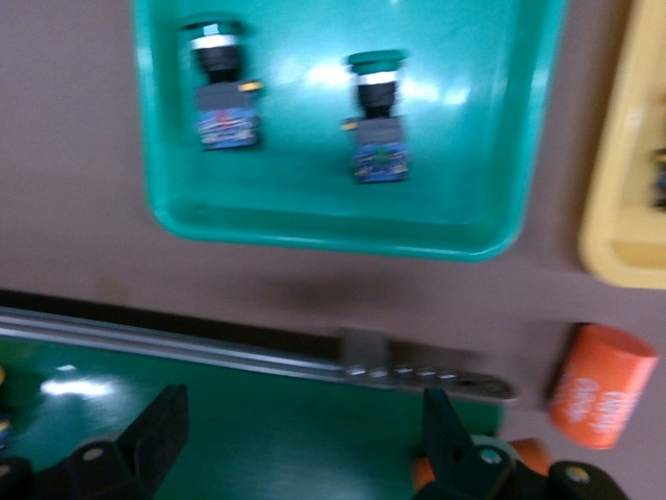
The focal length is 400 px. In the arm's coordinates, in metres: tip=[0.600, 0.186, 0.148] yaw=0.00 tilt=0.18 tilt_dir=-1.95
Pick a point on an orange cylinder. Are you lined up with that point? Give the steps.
Orange cylinder: at (602, 388)
Going straight down, the gripper lands at: (332, 274)
Offset right in the picture ≈ 0.194 m
Offset up in the picture ≈ -0.072 m
Picture right, in the arm's axes = (cos(yaw), sin(yaw)) = (cos(0.00), sin(0.00)) = (1.000, 0.000)
Picture up, in the arm's axes = (-sin(yaw), cos(yaw)) = (0.000, 1.000)
Move = offset right · picture right + offset up · picture up = 0.194 · (1.000, 0.000) + (-0.072) · (0.000, 1.000) = (0.194, -0.072) m
Goal = tip + move = (0.600, 0.186) + (0.194, -0.072) = (0.794, 0.114) m
Distance to move = √(0.194² + (-0.072)²) = 0.207 m
Lined up (within 0.02 m)? 0.207 ≥ 0.02, so no
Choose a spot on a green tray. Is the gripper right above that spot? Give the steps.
Green tray: at (311, 224)
Going straight down, the gripper lands at: (332, 274)
Offset right in the picture ≈ -0.014 m
Offset up in the picture ≈ 0.041 m
Picture right, in the arm's axes = (cos(yaw), sin(yaw)) = (cos(0.00), sin(0.00)) = (1.000, 0.000)
Picture up, in the arm's axes = (-sin(yaw), cos(yaw)) = (0.000, 1.000)
Move = offset right · picture right + offset up · picture up = -0.014 · (1.000, 0.000) + 0.041 · (0.000, 1.000) = (-0.014, 0.041) m
Goal = tip + move = (0.600, 0.186) + (-0.014, 0.041) = (0.586, 0.227) m
Distance to move = √((-0.014)² + 0.041²) = 0.043 m
Lined up (within 0.02 m)? 0.043 ≥ 0.02, so no
